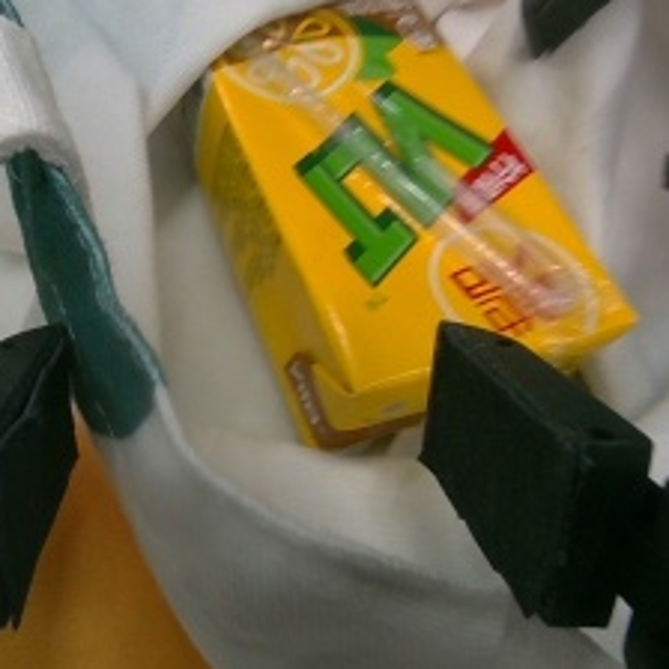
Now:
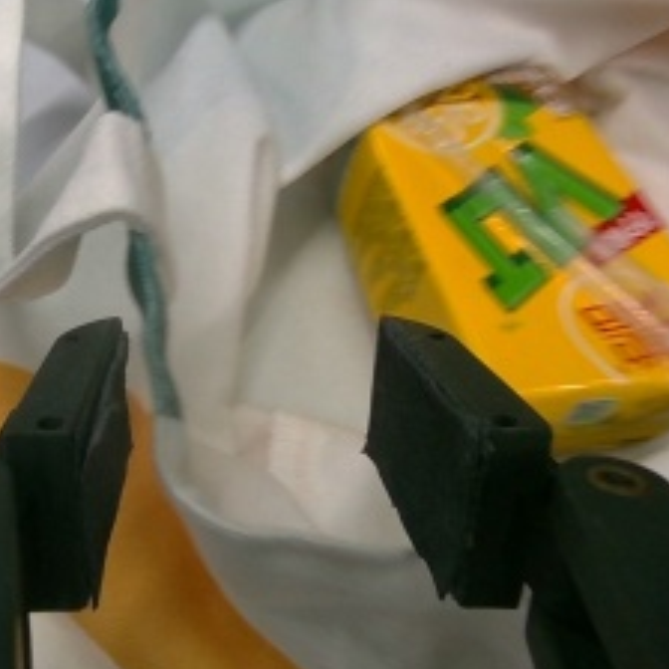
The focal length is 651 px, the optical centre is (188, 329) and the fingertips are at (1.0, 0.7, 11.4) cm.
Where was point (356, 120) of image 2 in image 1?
[197, 60]
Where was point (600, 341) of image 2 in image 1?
[472, 309]
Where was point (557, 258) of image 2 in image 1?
[424, 216]
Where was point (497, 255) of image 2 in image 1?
[361, 218]
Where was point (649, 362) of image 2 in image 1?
[522, 328]
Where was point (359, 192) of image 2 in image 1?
[213, 152]
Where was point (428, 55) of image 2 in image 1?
out of view
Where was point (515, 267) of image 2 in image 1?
[380, 231]
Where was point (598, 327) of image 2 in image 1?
[469, 292]
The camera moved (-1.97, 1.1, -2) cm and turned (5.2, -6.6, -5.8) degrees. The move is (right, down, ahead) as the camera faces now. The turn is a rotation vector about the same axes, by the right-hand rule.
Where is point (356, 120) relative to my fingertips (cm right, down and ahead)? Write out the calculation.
Same point in image 1: (197, 60)
Lens distortion: small
With the camera's turn undone = (197, 60) rotated by (-5.2, 6.6, 5.8) degrees = (295, 130)
Shift in x = 295 - 356 = -61 px
Pixels from centre = 295 - 188 = 107 px
Depth = (focal length * move right - pixels from centre * move ahead) / shift = (651 * (-1.97) - 107 * (-2)) / (-61) = (-1282.47 - (-214)) / (-61) = -1068.47 / (-61) = 17.5 cm
Right of the camera = (x - centre x) * depth / focal length = (356 - 188) * 17.5 / 651 = 4.5 cm
Down from the camera = (y - centre y) * depth / focal length = (120 - 329) * 17.5 / 651 = -5.6 cm
From the fingertips = (right, down, depth) - fingertips = (4.5, -5.6, 17.5) - (1.0, 0.7, 11.4) = (3.5, -6.3, 6.1) cm
If I closed now, would that point be between the fingertips? no
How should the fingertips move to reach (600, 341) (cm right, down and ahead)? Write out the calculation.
Same point in image 1: (472, 309)
Lens distortion: small
With the camera's turn undone = (472, 309) rotated by (-5.2, 6.6, 5.8) degrees = (565, 403)
Shift in y = 403 - 341 = 62 px
Pixels from centre = 403 - 329 = 74 px
Depth = (focal length * move down - pixels from centre * move ahead) / shift = (651 * 1.1 - 74 * (-2)) / 62 = (716.1 - (-148)) / 62 = 864.1 / 62 = 13.9 cm
Right of the camera = (x - centre x) * depth / focal length = (600 - 188) * 13.9 / 651 = 8.8 cm
Down from the camera = (y - centre y) * depth / focal length = (341 - 329) * 13.9 / 651 = 0.3 cm
From the fingertips = (right, down, depth) - fingertips = (8.8, 0.3, 13.9) - (1.0, 0.7, 11.4) = (7.8, -0.4, 2.5) cm
If I closed now, would that point be between the fingertips? no
